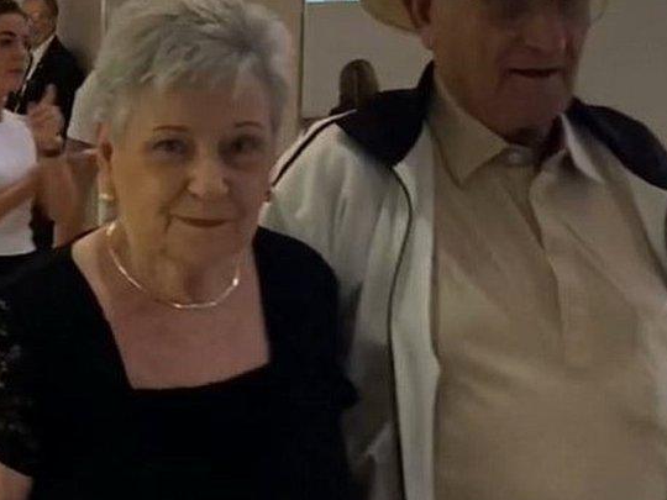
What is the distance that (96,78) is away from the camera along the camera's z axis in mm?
1711

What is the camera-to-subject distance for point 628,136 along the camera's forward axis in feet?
6.60

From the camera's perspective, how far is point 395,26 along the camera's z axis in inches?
82.6

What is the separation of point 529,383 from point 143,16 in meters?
0.62

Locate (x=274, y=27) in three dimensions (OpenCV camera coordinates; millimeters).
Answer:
(-64, -244, 1725)

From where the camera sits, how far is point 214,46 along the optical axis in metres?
1.65

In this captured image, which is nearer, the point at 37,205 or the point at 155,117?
the point at 155,117

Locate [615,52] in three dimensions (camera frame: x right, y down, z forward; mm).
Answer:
(3384, -2370, 18813)

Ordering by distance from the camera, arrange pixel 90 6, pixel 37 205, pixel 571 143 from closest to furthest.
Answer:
pixel 571 143 < pixel 37 205 < pixel 90 6

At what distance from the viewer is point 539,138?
1.94m

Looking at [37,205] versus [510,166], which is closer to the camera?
[510,166]

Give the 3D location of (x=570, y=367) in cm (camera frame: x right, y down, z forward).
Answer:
(28, 14, 187)

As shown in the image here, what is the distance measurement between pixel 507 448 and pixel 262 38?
0.56 metres

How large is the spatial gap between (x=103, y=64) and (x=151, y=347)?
0.31 meters

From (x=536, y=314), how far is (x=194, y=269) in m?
0.44

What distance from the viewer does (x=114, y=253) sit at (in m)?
1.73

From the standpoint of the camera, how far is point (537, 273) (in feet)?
6.22

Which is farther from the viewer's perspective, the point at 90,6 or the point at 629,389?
the point at 90,6

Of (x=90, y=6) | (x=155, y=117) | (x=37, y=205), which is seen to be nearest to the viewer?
(x=155, y=117)

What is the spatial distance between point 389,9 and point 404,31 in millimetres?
75

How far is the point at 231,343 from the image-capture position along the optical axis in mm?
1734

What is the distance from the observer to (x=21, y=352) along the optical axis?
5.34 feet

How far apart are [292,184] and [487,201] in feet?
0.79
